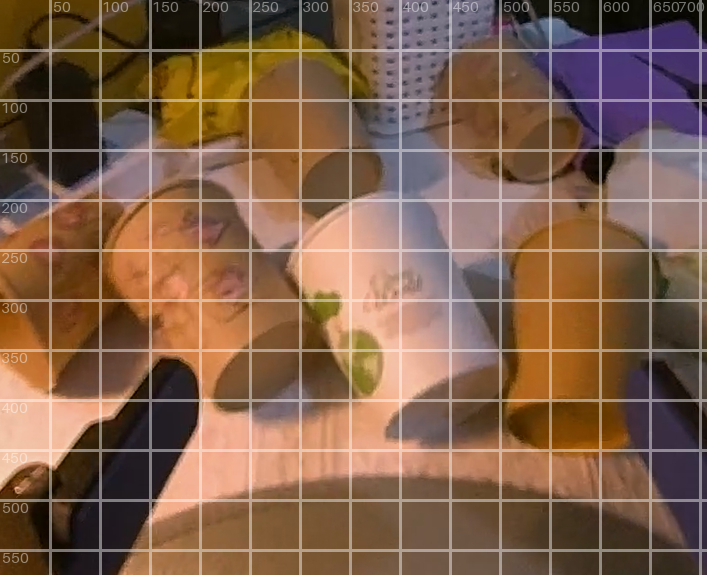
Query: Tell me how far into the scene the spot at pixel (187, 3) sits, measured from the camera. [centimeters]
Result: 36.2
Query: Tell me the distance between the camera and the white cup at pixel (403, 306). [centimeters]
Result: 19.9
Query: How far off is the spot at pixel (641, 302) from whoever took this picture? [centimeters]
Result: 19.8
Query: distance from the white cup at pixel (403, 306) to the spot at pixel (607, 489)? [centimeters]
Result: 11.4
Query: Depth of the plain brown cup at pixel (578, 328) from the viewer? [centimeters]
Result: 18.7
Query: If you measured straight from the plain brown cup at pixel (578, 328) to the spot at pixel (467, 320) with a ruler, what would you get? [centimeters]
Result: 4.1
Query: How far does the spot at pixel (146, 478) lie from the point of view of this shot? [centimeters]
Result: 9.6
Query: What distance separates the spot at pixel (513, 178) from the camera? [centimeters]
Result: 34.3
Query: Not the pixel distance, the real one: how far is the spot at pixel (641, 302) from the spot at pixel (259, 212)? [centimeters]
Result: 22.0
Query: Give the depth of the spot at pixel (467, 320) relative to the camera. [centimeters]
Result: 20.0
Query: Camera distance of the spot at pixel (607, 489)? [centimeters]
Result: 19.6
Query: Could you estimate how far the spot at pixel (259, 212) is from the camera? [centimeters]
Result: 32.7
